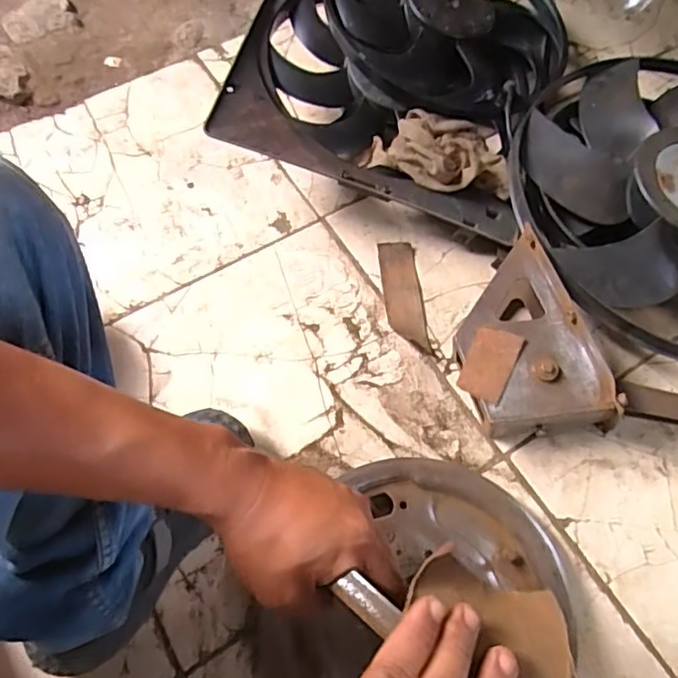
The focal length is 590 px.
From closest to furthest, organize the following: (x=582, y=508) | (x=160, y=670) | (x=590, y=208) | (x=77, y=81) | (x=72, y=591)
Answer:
(x=72, y=591), (x=160, y=670), (x=582, y=508), (x=590, y=208), (x=77, y=81)

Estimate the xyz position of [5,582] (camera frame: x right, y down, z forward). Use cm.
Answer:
(-26.0, 18.9, 46.6)

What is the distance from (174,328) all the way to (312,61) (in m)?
0.508

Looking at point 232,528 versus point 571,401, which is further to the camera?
point 571,401

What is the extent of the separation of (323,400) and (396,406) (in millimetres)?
87

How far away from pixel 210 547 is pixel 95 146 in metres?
0.594

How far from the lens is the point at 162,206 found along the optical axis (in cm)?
81.7

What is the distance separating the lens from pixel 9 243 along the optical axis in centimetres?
31.3

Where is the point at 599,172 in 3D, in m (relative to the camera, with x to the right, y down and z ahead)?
(0.321, -0.205, 0.714)

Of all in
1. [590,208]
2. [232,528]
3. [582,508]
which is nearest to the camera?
[232,528]

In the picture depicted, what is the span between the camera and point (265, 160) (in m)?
0.848

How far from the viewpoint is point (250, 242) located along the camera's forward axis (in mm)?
796

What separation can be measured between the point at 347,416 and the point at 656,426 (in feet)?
1.178

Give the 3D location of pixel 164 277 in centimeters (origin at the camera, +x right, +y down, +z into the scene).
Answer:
(-22.8, -8.1, 77.2)

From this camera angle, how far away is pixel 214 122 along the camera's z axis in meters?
0.706

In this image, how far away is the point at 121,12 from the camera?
952 millimetres

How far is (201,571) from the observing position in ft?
2.020

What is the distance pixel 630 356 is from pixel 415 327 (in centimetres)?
26.8

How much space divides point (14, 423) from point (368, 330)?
19.91 inches

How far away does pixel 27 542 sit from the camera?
451mm

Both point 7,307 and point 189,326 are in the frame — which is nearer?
point 7,307

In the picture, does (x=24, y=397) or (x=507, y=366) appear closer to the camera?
(x=24, y=397)

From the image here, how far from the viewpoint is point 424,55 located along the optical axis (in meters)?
0.783
